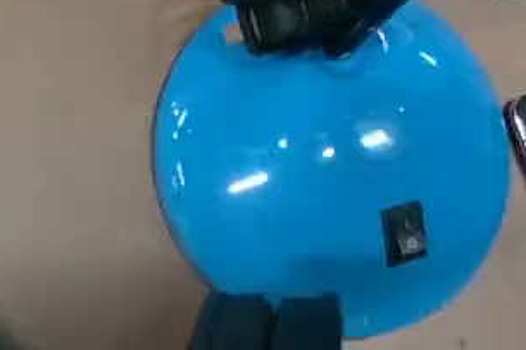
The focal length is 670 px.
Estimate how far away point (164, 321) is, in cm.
22.5
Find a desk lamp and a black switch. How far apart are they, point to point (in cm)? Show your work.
Desk lamp: pixel (330, 145), depth ≈ 25.3 cm
Black switch: pixel (402, 223), depth ≈ 22.1 cm
Difference in the image plane ≈ 3.4 cm
Depth difference = 25.3 - 22.1 = 3.2 cm
Distance = √(difference in the image plane² + depth difference²) = √(3.4² + 3.2²) = 4.7 cm
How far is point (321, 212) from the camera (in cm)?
24.5
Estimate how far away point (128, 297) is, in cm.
22.3
